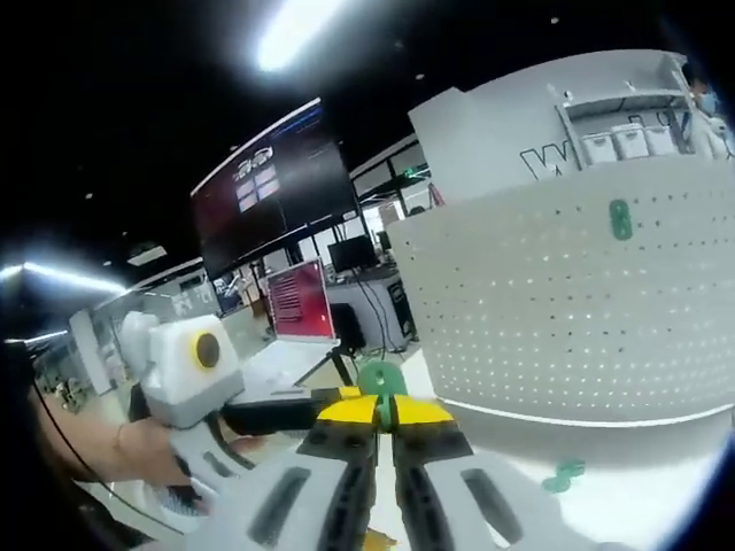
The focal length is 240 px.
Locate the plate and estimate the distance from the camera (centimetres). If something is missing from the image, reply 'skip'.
(575,311), 22.8cm

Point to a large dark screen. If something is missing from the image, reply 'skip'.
(270,195)

